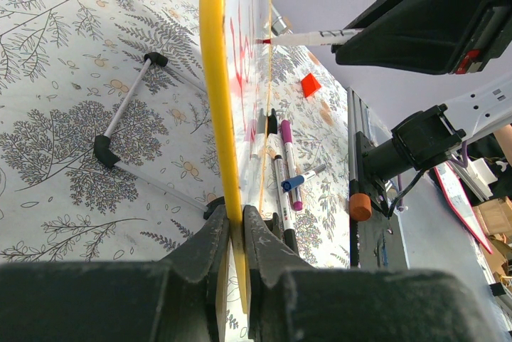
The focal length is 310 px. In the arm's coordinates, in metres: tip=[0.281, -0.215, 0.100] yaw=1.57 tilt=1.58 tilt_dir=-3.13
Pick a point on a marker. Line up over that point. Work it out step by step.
Marker: at (294, 182)
Spot straight below the gripper: (153, 273)
Offset right in the picture ~ 0.135 m
Offset up in the picture ~ 0.134 m
Picture right, in the arm's axes = (cos(yaw), sin(yaw)) = (cos(1.57), sin(1.57)) = (0.001, 1.000)
Picture up, in the arm's axes = (-sin(yaw), cos(yaw)) = (-1.000, 0.001)
Move = offset right * picture right + offset up * picture up = 0.135 * (0.001, 1.000) + 0.134 * (-1.000, 0.001) = (-0.134, 0.135) m
Target = tip + move = (0.281, -0.215) + (-0.134, 0.135) = (0.147, -0.080) m
Distance to move = sqrt((-0.134)**2 + 0.135**2) = 0.190 m
Already lined up (within 0.02 m)? 0.190 >= 0.02, so no
